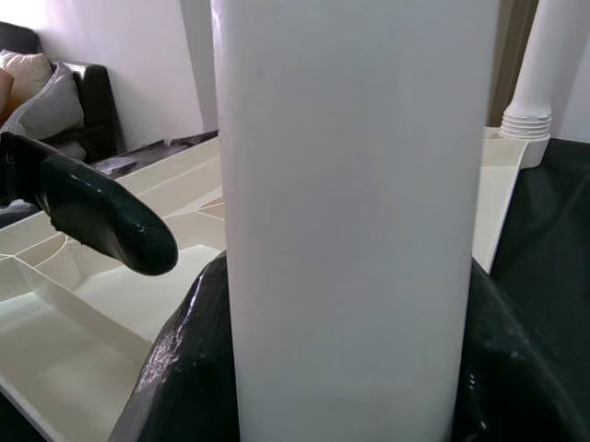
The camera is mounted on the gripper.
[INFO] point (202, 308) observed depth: 6 cm
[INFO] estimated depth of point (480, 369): 6 cm
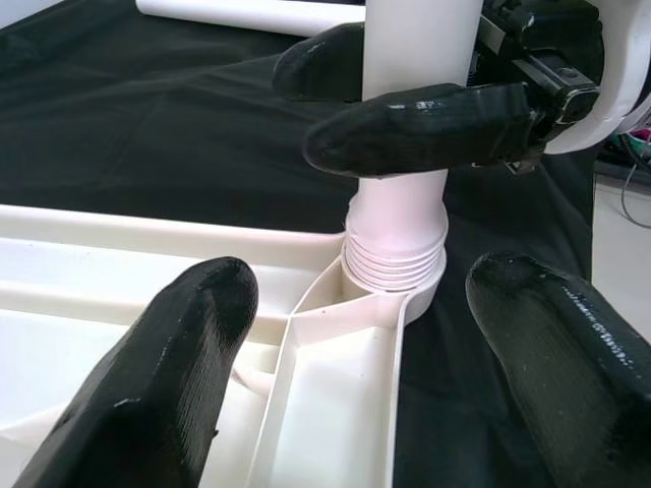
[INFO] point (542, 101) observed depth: 12 cm
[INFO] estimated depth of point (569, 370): 7 cm
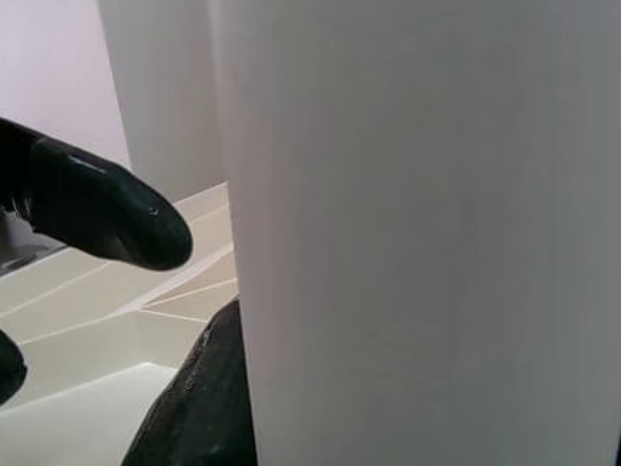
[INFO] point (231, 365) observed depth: 7 cm
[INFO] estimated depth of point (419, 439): 5 cm
